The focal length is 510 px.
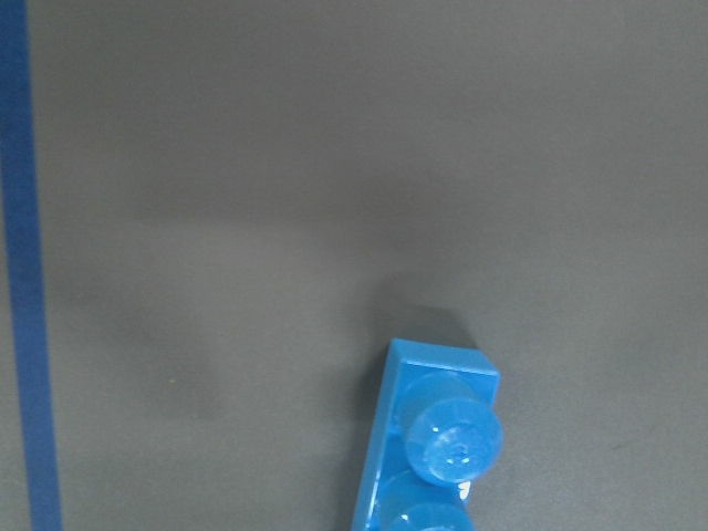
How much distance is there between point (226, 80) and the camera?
0.15 metres

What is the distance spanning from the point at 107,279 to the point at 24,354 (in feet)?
0.12

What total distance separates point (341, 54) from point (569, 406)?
143 mm

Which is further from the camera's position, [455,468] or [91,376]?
[91,376]

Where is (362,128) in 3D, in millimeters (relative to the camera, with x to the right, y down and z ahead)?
(2, -43, 158)

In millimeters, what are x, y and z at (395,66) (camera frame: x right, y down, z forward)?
(12, -61, 154)

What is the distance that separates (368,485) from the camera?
16.8 cm

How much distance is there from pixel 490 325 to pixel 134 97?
133 millimetres

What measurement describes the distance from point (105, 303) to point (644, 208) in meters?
0.18

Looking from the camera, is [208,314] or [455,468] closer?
[455,468]

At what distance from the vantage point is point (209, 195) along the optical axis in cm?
15.8

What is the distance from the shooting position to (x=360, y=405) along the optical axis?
0.585 ft

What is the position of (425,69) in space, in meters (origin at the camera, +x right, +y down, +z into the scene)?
(0.021, -0.060, 0.155)

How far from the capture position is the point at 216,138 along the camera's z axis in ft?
0.51

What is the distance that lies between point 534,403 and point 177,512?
0.435ft

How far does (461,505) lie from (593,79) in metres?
0.14

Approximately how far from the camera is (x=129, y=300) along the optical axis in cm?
16.3

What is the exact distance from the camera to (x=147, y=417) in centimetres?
17.3

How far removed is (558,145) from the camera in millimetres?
164

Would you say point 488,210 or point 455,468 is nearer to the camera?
point 455,468

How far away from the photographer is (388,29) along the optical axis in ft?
0.50
